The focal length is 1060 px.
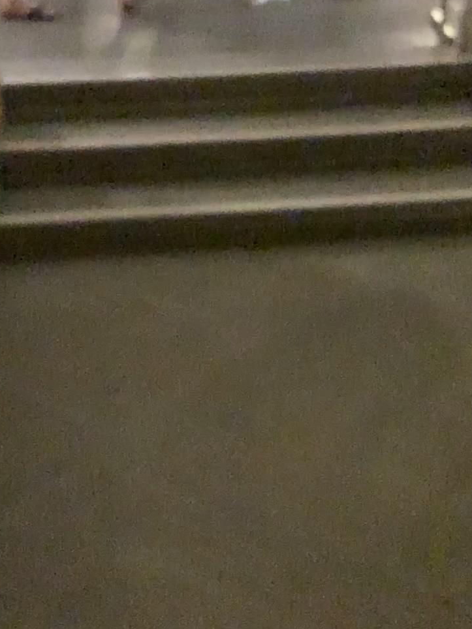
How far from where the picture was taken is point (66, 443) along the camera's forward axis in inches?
102

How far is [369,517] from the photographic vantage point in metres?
2.33

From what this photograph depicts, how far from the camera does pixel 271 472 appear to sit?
2476 mm

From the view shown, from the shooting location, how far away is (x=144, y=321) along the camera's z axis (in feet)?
10.3

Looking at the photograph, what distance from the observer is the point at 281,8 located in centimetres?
485

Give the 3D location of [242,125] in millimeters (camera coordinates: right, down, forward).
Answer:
(24, -702, 3919)

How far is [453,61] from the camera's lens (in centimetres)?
410

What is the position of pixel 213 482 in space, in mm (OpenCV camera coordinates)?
(-52, 385, 2448)

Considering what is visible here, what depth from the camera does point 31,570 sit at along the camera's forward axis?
7.21ft

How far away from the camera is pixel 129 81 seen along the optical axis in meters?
3.93

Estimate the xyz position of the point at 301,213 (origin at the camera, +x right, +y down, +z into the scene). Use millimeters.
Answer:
(223, -346, 3618)

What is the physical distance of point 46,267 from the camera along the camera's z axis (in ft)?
11.3

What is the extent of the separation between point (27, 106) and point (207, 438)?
1.78 metres
